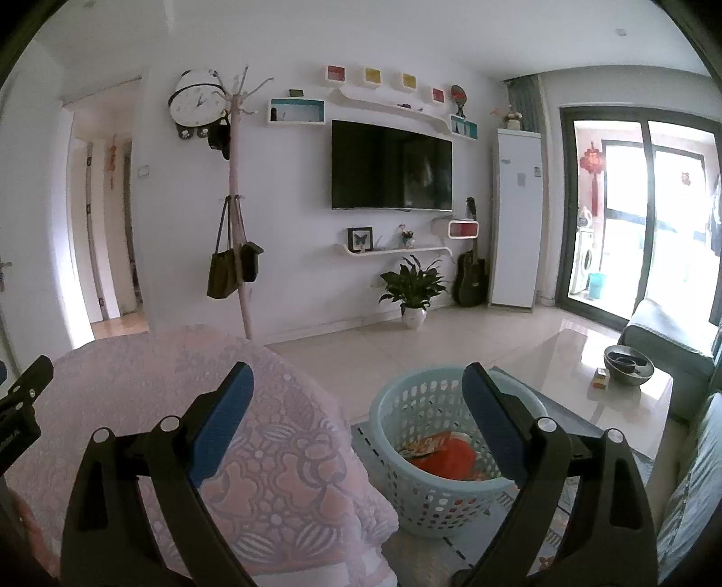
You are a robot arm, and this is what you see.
How much depth separates pixel (319, 150) from pixel (414, 193)? Answer: 0.37 m
How far off is pixel (171, 167) from whoever took this picture? Answer: 1.28 m
Which is the closer of the two, pixel (583, 191) or pixel (170, 189)? Answer: pixel (170, 189)
Along the viewing direction, how far away is pixel (500, 90)? Answer: 2.17 m
How far are pixel (252, 277) and pixel (170, 189) from each other? Answer: 0.79 m
How far from the camera would you say pixel (252, 277) is? Answer: 1.47 m
